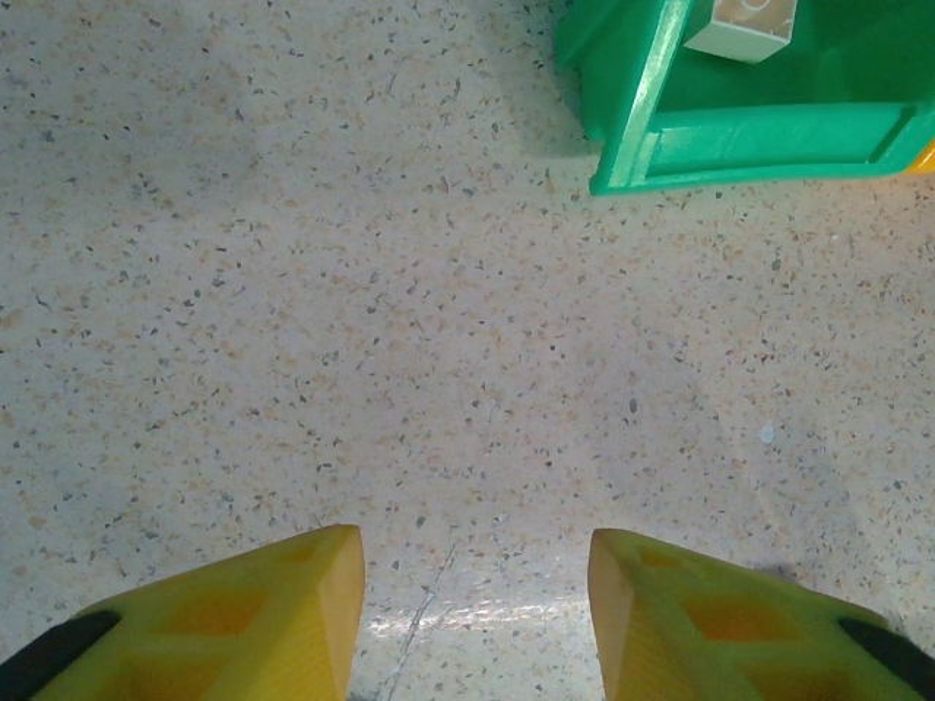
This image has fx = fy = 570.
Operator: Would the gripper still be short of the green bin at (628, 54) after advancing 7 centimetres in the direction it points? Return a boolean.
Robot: true
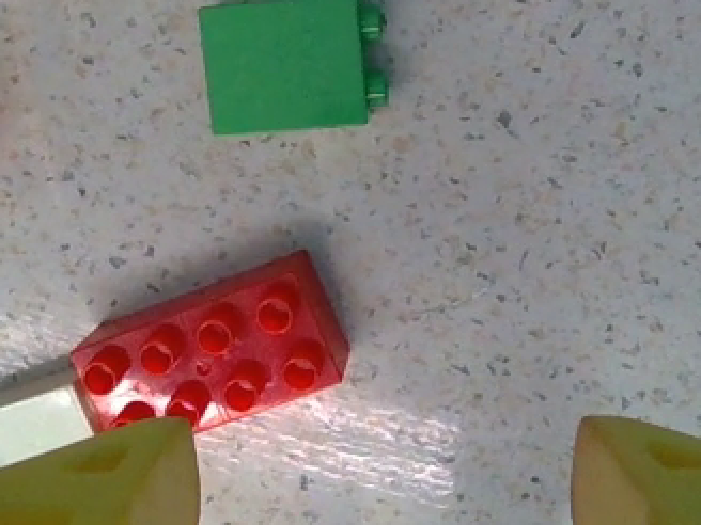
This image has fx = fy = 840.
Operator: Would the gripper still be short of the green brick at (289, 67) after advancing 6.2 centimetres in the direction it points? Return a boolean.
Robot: true
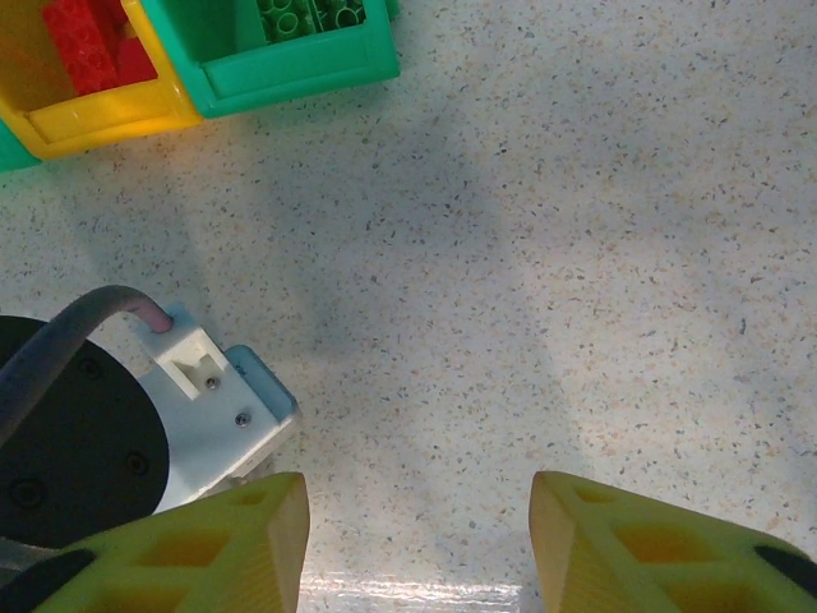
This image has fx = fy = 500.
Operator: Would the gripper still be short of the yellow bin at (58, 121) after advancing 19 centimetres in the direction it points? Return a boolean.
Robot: true
